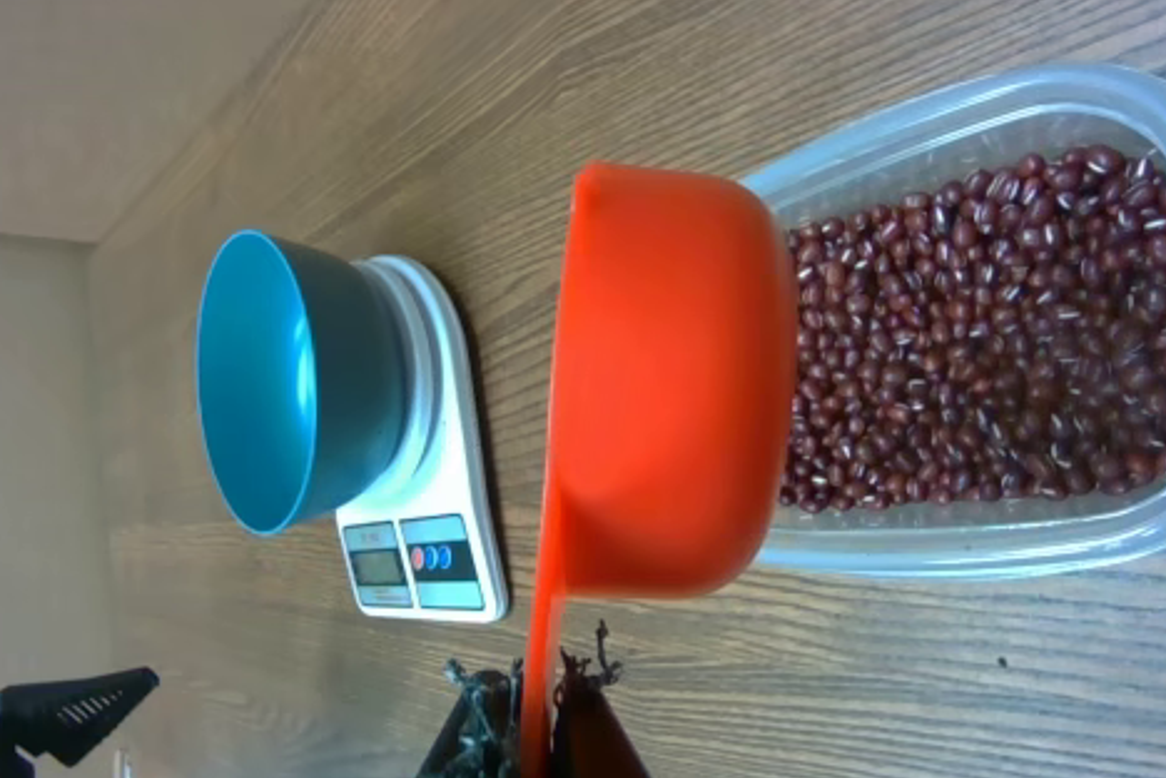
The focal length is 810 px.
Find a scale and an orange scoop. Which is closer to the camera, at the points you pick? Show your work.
Scale: at (419, 544), depth ≈ 47.7 cm
Orange scoop: at (678, 290), depth ≈ 8.8 cm
Compare the depths: 8.8 < 47.7
Answer: orange scoop
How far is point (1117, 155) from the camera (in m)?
0.197
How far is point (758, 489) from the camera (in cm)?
9.0
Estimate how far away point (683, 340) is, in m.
0.087
